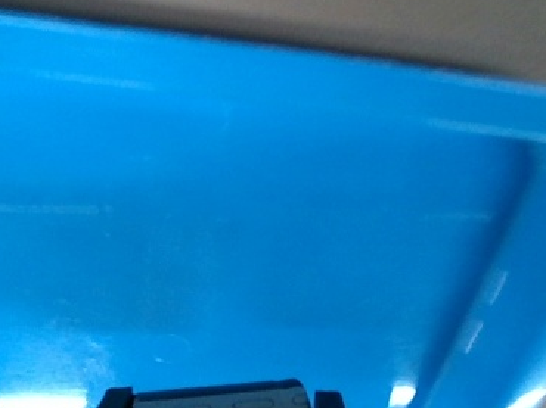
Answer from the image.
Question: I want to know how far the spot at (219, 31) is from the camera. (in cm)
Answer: About 16.4 centimeters

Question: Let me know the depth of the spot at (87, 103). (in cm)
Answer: About 17.2 centimeters

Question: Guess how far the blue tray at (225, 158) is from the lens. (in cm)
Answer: About 18.4 centimeters

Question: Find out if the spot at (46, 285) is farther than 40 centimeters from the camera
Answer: No

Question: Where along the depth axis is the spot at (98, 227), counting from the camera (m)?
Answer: About 0.195 meters

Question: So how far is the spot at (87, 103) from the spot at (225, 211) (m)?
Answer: About 0.056 meters

